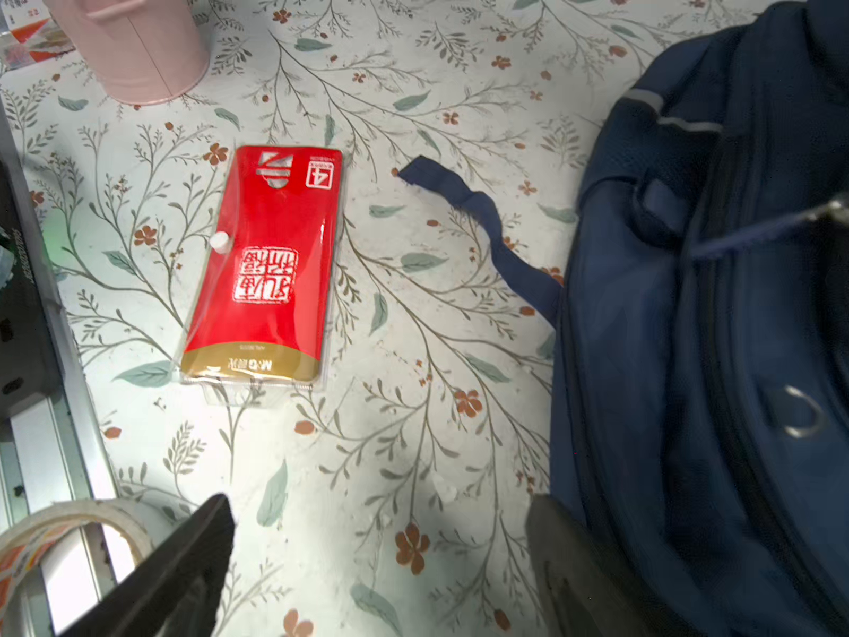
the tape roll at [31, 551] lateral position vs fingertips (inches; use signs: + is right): -6.6
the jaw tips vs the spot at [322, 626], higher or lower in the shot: higher
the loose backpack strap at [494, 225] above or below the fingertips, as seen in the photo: above
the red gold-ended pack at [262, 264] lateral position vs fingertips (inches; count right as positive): -3.3
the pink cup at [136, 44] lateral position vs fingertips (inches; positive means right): -7.2
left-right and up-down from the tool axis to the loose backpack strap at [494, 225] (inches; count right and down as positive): [2.8, -1.1]
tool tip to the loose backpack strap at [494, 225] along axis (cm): 18.4
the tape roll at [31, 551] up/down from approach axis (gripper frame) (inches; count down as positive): 3.1
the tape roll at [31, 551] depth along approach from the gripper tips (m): 0.038
